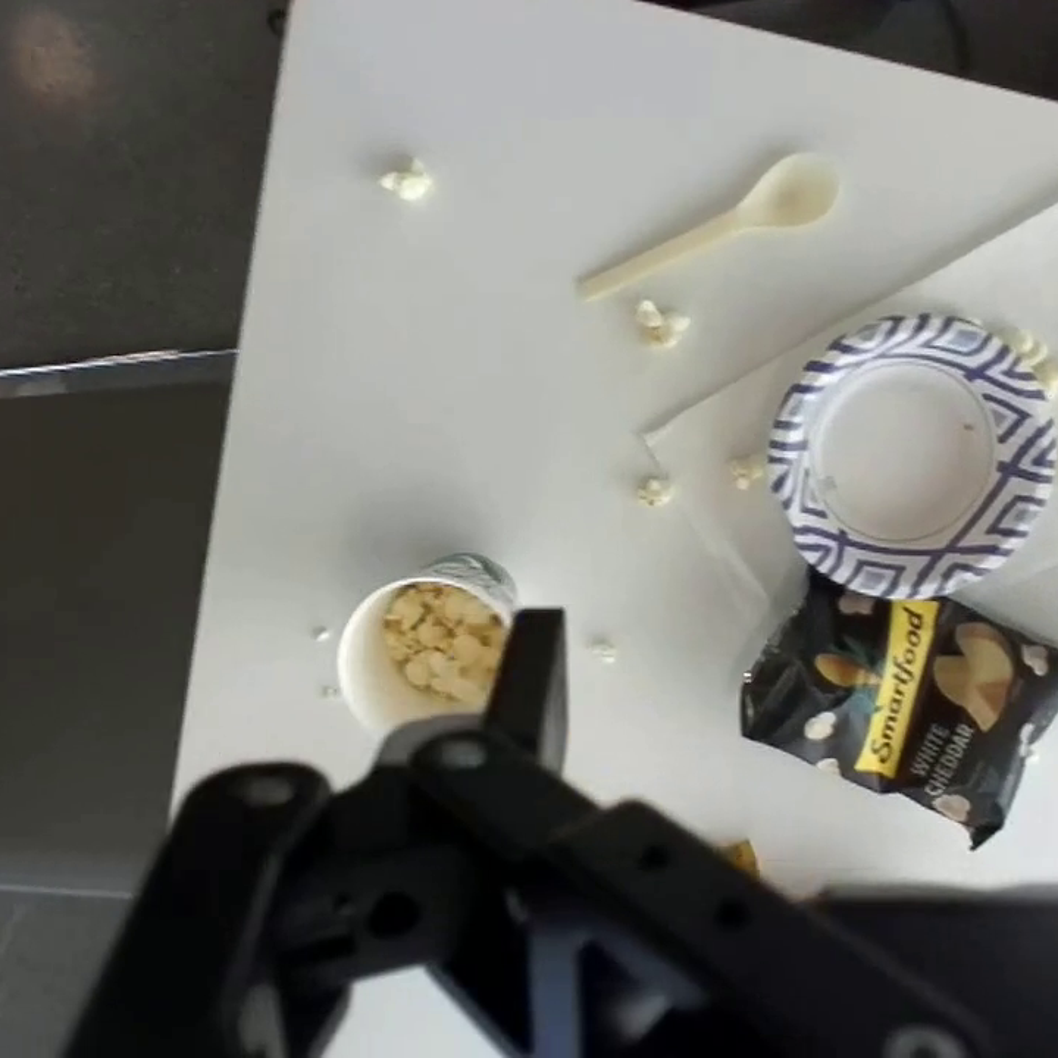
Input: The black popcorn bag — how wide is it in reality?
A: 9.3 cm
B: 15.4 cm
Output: B
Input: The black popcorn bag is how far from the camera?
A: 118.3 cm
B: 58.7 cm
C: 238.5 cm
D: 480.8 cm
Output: B
